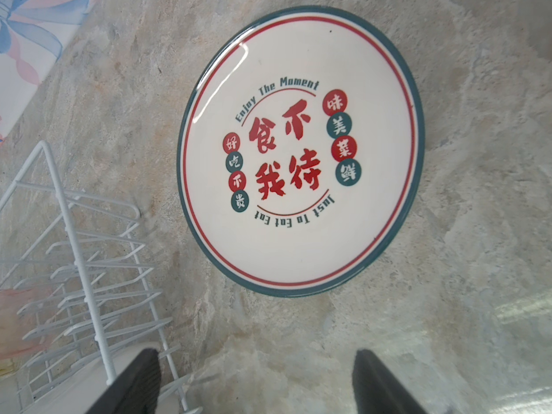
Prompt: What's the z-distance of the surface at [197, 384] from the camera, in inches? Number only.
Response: 11.5

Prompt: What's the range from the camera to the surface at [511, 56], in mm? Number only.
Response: 184

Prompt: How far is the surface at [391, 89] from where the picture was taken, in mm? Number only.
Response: 186

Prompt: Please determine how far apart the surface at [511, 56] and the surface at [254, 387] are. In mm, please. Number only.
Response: 291

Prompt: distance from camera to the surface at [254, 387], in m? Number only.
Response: 0.263

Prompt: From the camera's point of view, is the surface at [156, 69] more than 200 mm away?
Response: yes

